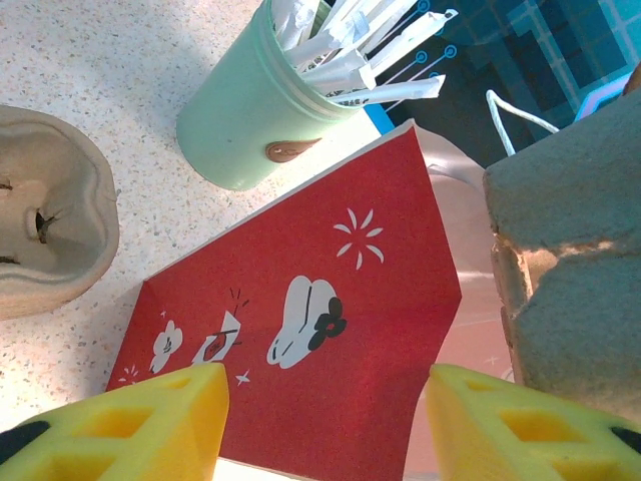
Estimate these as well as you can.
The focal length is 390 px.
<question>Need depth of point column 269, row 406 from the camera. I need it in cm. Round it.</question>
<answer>12cm</answer>
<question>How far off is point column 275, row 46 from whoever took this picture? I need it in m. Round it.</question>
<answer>0.26m</answer>
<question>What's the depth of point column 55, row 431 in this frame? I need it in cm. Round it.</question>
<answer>6cm</answer>
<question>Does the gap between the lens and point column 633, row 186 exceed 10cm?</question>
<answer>no</answer>
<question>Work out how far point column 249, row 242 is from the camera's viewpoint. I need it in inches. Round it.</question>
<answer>7in</answer>
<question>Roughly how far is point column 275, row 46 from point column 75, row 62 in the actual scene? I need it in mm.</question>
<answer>188mm</answer>
